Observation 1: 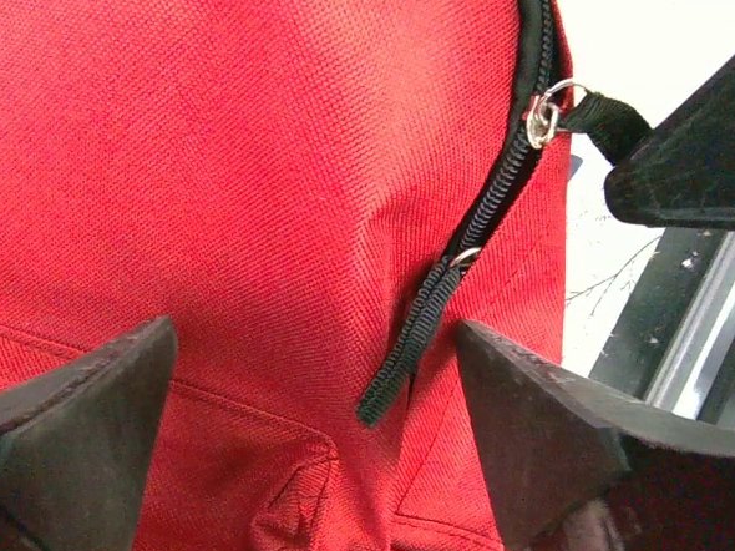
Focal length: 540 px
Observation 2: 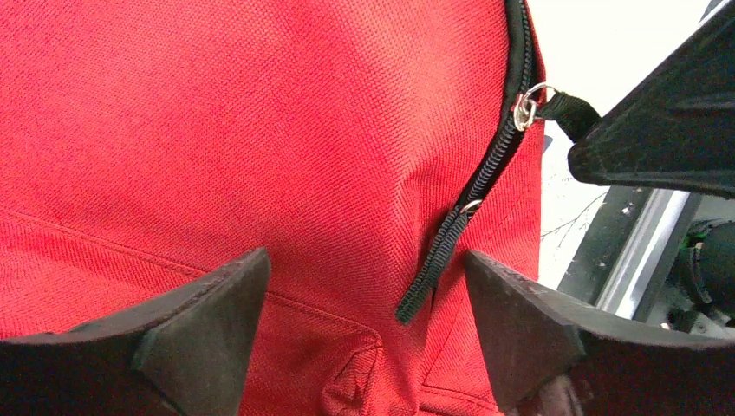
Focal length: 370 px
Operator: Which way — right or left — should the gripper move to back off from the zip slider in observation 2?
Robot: Left.
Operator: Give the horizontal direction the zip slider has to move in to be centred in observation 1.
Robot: Left.
